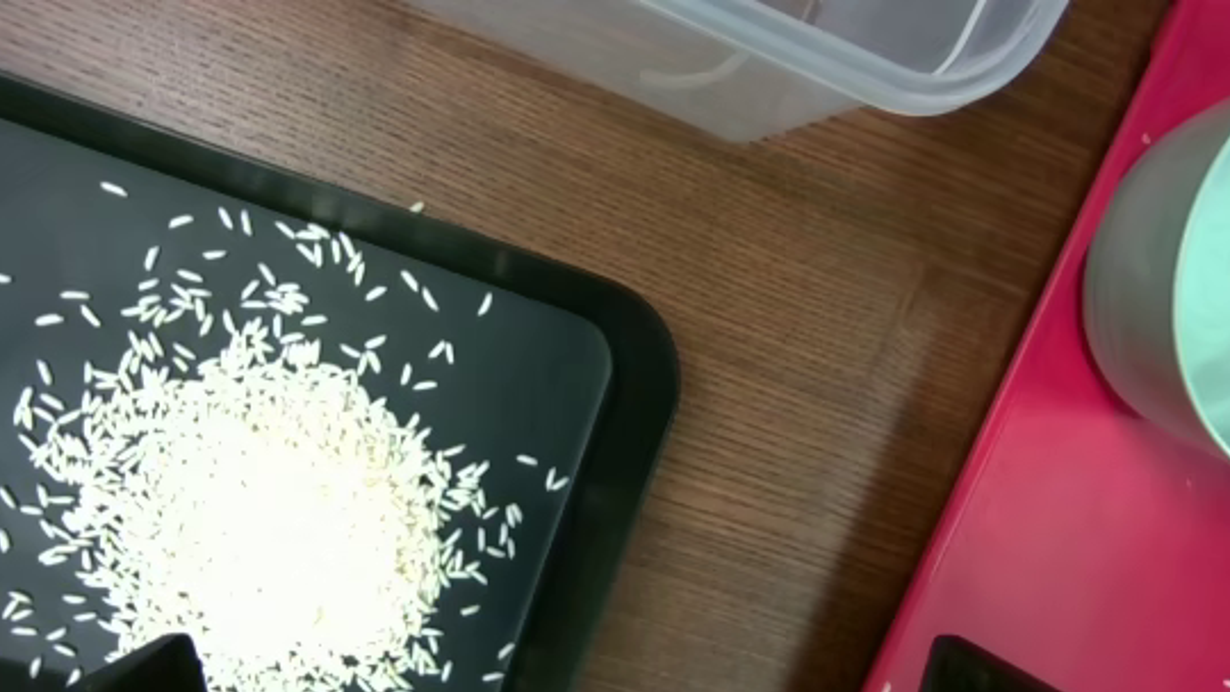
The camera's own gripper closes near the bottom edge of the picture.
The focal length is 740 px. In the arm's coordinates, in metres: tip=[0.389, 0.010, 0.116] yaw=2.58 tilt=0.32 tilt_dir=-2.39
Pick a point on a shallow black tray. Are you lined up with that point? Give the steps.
Shallow black tray: at (629, 379)
Spot straight below the gripper: (530, 465)
Error right in the image ≈ 0.029 m
Error up in the image ≈ 0.025 m
Image right, in the arm's axes = (cos(yaw), sin(yaw)) = (cos(2.58), sin(2.58)) = (-0.846, 0.533)
Image up, in the arm's axes = (-sin(yaw), cos(yaw)) = (-0.533, -0.846)
Move = error right × image right + error up × image up = 0.029 × (-0.846, 0.533) + 0.025 × (-0.533, -0.846) = (-0.038, -0.006) m
Goal = tip + move = (0.389, 0.010) + (-0.038, -0.006) = (0.351, 0.004) m
Distance to move = √((-0.038)² + (-0.006)²) = 0.038 m
Lined up (within 0.02 m)? 0.038 ≥ 0.02, so no
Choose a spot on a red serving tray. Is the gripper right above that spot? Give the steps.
Red serving tray: at (1110, 558)
Spot straight below the gripper: (530, 465)
Error right in the image ≈ 0.192 m
Error up in the image ≈ -0.035 m
Image right, in the arm's axes = (cos(yaw), sin(yaw)) = (cos(2.58), sin(2.58)) = (-0.846, 0.533)
Image up, in the arm's axes = (-sin(yaw), cos(yaw)) = (-0.533, -0.846)
Move = error right × image right + error up × image up = 0.192 × (-0.846, 0.533) + (-0.035) × (-0.533, -0.846) = (-0.144, 0.132) m
Goal = tip + move = (0.389, 0.010) + (-0.144, 0.132) = (0.245, 0.142) m
Distance to move = √((-0.144)² + 0.132²) = 0.195 m
Lined up (within 0.02 m)? 0.195 ≥ 0.02, so no
